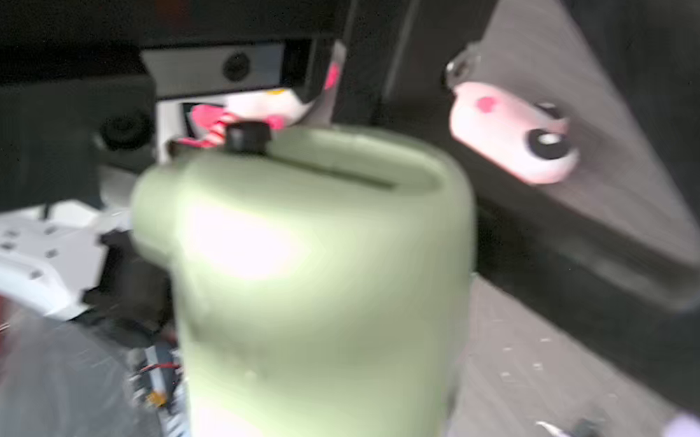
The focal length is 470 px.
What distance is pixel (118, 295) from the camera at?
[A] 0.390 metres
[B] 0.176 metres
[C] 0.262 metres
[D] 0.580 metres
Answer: [A]
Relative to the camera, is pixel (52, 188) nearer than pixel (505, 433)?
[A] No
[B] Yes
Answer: [B]
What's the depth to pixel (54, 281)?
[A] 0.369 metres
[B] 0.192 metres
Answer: [A]
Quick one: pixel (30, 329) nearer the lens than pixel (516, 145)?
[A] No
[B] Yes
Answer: [A]
